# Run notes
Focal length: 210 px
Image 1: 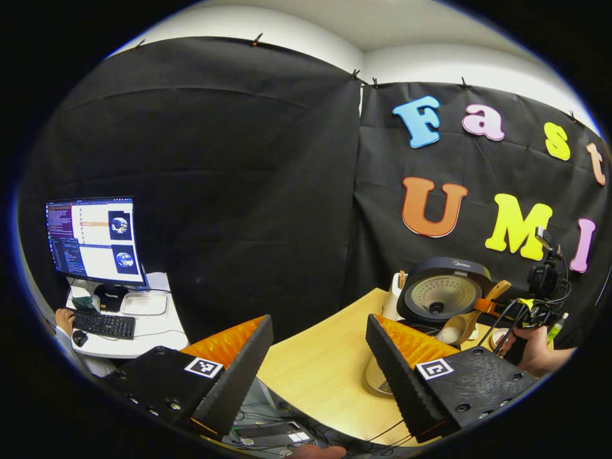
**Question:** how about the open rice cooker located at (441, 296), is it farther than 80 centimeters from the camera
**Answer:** No

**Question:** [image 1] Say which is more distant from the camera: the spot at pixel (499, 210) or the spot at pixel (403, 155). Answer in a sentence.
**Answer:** Of the two, the spot at pixel (499, 210) and the spot at pixel (403, 155), the farther is the spot at pixel (403, 155).

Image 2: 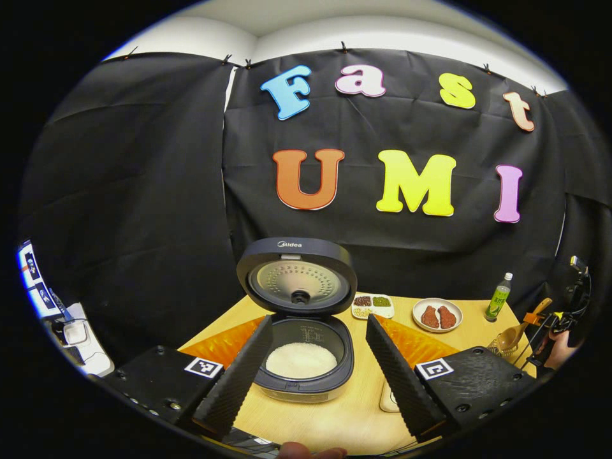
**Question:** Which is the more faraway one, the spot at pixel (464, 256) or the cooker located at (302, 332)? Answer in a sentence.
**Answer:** Of the two, the spot at pixel (464, 256) and the cooker located at (302, 332), the farther is the spot at pixel (464, 256).

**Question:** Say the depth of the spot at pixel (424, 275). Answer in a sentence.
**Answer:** Measured from the camera, the spot at pixel (424, 275) is 73.0 centimeters away.

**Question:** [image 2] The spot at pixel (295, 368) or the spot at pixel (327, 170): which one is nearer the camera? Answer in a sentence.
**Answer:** Of the two, the spot at pixel (295, 368) and the spot at pixel (327, 170), the one nearest the camera is the spot at pixel (295, 368).

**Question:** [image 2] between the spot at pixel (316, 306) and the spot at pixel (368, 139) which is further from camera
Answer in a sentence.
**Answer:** Of the spot at pixel (316, 306) and the spot at pixel (368, 139), the one farther from the camera is the spot at pixel (368, 139).

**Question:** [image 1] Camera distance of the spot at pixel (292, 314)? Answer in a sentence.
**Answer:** Along the camera's viewing axis, the spot at pixel (292, 314) is 97.1 centimeters out.

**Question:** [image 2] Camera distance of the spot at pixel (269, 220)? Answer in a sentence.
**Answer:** The camera is separated from the spot at pixel (269, 220) by 89.8 centimeters.

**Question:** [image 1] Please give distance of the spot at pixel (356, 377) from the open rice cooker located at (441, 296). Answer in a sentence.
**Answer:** A straight line from the spot at pixel (356, 377) to the open rice cooker located at (441, 296) would be 31.4 centimeters long.

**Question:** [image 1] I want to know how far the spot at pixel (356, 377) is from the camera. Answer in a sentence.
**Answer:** The estimated depth of the spot at pixel (356, 377) from the camera is 37.4 centimeters.

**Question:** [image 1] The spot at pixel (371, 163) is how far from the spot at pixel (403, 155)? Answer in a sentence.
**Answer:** The spot at pixel (371, 163) lies at a distance from the spot at pixel (403, 155) of about 17.0 centimeters.

